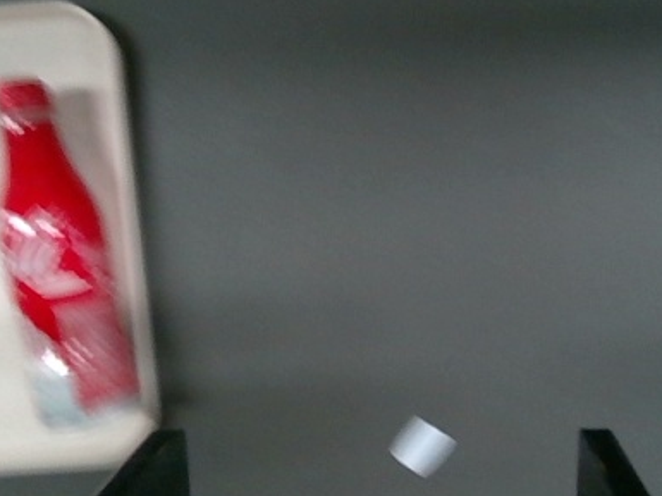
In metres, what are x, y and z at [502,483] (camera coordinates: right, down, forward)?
(0.102, 0.139, 0.389)

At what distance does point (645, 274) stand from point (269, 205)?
0.726 feet

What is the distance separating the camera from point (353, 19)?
0.368m

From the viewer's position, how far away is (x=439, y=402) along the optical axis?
1.268 ft

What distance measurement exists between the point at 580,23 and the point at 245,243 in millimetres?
228

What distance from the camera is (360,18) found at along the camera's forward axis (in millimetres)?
368

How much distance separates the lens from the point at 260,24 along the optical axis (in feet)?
1.226

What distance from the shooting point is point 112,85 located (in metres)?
0.380

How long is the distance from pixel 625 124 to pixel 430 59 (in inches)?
4.63

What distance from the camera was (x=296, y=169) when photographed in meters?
0.380

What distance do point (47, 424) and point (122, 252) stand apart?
9.8 cm

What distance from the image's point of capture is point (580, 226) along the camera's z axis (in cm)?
36.7

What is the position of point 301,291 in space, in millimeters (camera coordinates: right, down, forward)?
(-16, 25, 388)

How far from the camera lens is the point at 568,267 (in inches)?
14.59

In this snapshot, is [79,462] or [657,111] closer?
[657,111]

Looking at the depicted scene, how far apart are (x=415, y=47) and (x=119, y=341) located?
0.228 metres

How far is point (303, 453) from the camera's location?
15.69 inches

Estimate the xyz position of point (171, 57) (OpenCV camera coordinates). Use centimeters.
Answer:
(-8.9, -10.7, 38.1)

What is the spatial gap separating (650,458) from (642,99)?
212 millimetres
